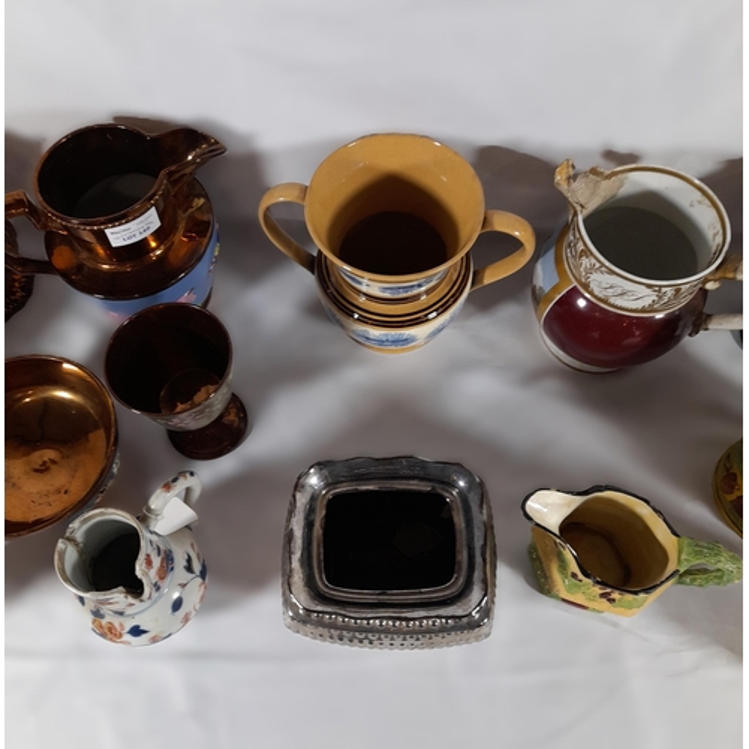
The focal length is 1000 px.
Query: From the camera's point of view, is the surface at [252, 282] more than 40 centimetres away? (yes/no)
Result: Yes
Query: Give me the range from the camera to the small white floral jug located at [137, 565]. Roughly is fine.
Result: About 62 centimetres
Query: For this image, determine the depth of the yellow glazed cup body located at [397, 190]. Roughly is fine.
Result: About 72 centimetres
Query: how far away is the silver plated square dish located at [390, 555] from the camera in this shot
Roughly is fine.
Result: About 65 centimetres
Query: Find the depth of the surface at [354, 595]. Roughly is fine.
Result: About 64 centimetres
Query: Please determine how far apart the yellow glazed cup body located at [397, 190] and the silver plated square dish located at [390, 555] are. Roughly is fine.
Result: About 26 centimetres
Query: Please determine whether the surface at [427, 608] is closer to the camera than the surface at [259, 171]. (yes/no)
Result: Yes
